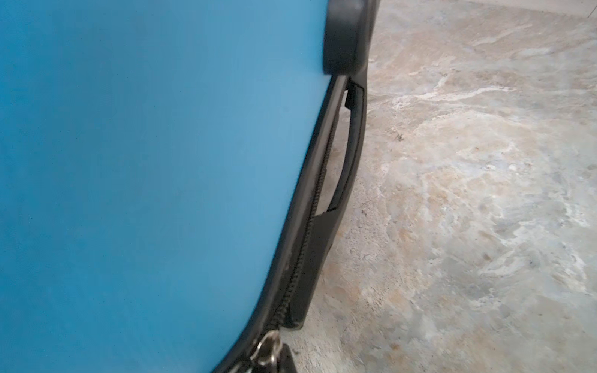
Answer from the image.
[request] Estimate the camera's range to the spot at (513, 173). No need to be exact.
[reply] 10 in
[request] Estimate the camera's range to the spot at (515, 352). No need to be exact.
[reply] 6 in
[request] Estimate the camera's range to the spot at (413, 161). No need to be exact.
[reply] 10 in
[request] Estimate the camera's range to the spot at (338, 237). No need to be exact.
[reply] 8 in
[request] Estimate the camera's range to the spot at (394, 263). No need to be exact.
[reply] 8 in
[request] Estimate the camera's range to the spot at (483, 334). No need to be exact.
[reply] 7 in
